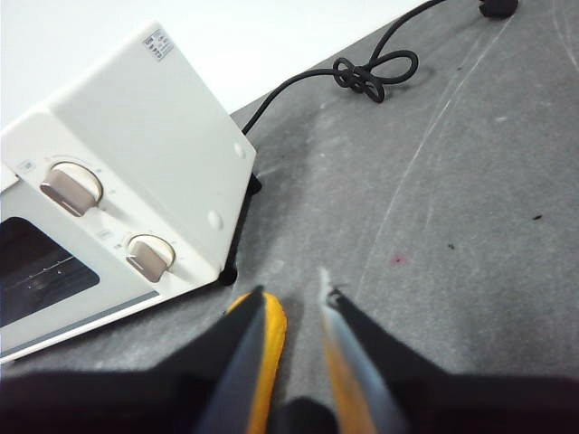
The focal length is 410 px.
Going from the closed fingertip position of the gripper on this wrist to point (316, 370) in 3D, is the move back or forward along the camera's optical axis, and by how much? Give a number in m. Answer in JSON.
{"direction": "forward", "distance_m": 0.125}

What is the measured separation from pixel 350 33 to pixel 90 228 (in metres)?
0.561

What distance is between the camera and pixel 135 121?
312 millimetres

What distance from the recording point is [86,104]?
0.907 ft

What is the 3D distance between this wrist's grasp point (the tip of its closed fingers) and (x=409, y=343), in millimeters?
133

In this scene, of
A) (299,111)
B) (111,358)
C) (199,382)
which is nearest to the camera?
(199,382)

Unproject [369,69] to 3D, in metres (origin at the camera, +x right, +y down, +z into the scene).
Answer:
(0.088, -0.176, 0.492)

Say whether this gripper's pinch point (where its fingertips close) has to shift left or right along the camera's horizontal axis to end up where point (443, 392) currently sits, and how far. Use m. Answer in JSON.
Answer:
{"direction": "right", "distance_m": 0.020}

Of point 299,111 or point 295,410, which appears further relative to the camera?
point 299,111

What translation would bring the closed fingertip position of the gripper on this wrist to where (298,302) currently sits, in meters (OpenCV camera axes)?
(0.002, 0.041, 0.178)

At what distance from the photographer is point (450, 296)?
0.808ft

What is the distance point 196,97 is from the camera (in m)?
0.409

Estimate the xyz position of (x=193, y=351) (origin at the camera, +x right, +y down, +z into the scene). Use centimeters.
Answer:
(-2.2, 2.8, 8.5)

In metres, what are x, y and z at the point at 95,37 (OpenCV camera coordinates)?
(-0.348, -0.309, 0.709)

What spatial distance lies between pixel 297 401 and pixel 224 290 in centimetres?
14.9

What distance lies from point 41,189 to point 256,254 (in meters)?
0.186

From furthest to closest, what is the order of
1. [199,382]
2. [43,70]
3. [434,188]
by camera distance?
[43,70], [434,188], [199,382]

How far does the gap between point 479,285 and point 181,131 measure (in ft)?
0.878

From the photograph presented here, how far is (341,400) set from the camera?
0.103 metres

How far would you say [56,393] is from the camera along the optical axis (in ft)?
0.173

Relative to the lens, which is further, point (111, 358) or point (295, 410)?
point (111, 358)

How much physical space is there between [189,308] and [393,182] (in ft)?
0.725

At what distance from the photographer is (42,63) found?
29.14 inches

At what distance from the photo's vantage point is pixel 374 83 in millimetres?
475

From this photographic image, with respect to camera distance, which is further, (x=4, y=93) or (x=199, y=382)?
(x=4, y=93)

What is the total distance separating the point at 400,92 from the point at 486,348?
13.34 inches

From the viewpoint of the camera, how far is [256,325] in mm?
104
